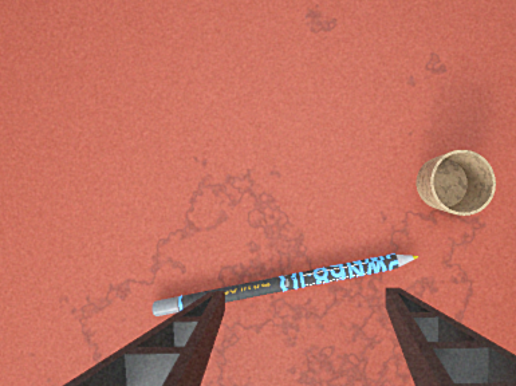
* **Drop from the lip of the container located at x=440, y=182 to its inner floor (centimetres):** 2.7
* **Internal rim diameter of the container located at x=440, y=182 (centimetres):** 3.0
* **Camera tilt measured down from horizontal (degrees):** 86
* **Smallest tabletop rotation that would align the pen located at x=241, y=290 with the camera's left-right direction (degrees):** 11
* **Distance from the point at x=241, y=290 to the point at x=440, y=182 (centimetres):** 12.3
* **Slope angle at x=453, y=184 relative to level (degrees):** 0
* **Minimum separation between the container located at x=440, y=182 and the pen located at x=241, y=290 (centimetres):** 2.8
